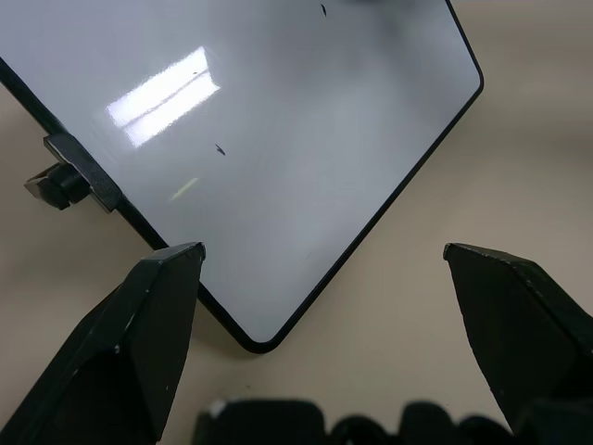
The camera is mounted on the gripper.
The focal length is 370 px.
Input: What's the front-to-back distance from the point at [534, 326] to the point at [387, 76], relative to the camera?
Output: It's 0.149 m farther away.
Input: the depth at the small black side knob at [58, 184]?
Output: Looks like 0.121 m.
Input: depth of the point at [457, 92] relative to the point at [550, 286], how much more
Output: Roughly 0.184 m farther from the camera.
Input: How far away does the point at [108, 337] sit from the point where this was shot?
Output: The point at [108, 337] sits about 0.060 m away.
